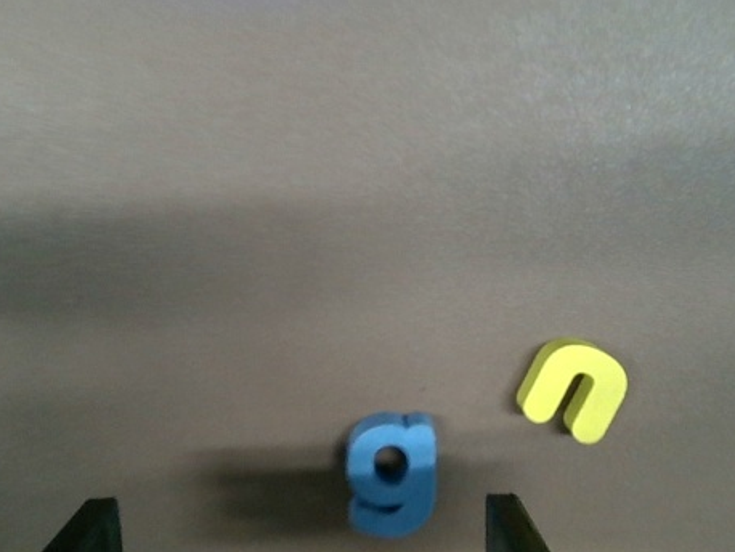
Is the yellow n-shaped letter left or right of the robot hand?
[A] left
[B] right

B

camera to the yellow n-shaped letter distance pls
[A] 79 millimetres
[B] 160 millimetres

B

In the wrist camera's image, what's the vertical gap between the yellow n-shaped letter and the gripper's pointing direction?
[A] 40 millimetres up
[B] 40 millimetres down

A

